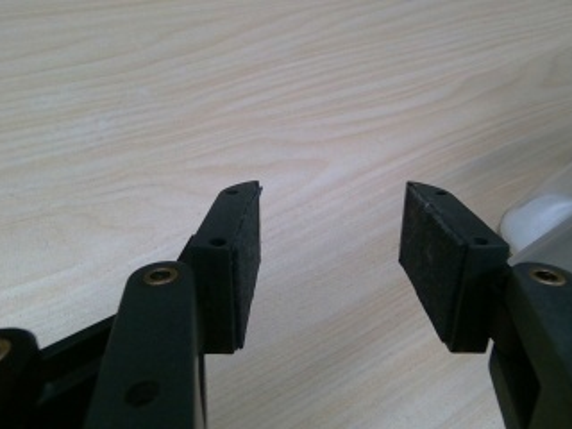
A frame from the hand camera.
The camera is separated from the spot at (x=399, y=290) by 17.9 cm.
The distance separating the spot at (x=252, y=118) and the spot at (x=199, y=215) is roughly 7.0 cm.
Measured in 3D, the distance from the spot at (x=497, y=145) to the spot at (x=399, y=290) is 13.1 cm.
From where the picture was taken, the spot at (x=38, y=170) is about 18.6 cm away.
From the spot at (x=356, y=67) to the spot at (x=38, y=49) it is 19.2 cm.
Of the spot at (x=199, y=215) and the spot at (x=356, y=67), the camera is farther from the spot at (x=356, y=67).
